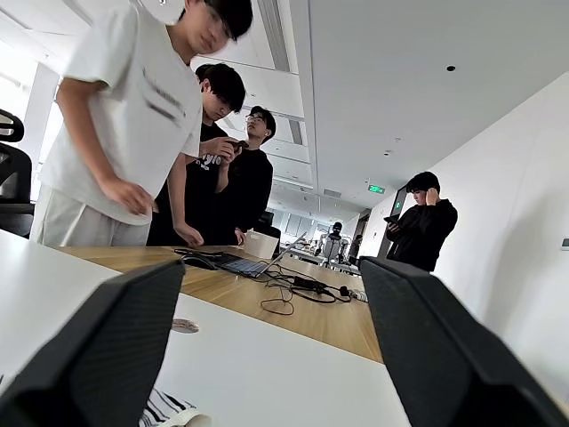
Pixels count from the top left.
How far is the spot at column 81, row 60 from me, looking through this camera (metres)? 0.702 metres
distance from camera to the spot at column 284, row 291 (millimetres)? 829 millimetres
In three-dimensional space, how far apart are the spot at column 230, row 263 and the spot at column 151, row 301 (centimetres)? 85.8 centimetres
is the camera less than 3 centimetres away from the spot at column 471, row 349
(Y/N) N
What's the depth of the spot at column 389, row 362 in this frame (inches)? 3.1 inches
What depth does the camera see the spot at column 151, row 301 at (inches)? 3.1 inches
